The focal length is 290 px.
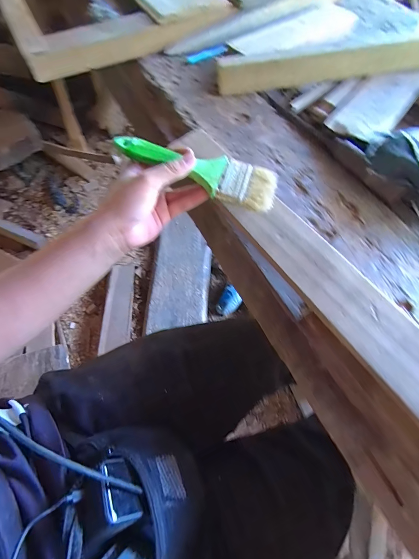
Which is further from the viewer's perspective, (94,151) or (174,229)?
(94,151)

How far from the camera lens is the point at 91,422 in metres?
0.355

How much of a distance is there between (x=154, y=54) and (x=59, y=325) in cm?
88.3

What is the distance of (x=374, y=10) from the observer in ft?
2.171

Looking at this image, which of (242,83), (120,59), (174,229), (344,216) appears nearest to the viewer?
(344,216)

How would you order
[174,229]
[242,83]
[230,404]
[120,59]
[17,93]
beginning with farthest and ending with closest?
1. [17,93]
2. [174,229]
3. [120,59]
4. [242,83]
5. [230,404]

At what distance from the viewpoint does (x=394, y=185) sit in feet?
1.269

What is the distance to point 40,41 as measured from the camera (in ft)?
1.601

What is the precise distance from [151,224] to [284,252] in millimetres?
158

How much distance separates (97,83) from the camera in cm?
114.3

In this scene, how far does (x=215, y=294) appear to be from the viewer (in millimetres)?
1061

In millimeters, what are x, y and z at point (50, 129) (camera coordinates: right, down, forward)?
(-764, -724, 1391)

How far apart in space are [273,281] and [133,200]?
0.188 meters

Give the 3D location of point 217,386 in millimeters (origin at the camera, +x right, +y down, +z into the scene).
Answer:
(12, 153, 415)

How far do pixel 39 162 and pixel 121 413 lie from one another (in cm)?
133.0

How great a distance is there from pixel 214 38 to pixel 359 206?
1.491 ft

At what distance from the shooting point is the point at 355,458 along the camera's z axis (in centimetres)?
34.2

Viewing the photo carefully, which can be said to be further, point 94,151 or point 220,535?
point 94,151

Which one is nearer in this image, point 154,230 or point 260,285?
point 154,230

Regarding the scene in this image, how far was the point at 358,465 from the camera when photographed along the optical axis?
1.113 feet

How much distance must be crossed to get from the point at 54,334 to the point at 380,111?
109.9 centimetres

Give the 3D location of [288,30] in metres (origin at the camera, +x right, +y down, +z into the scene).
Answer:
(0.154, -0.482, 0.560)

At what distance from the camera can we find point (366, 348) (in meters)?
0.276
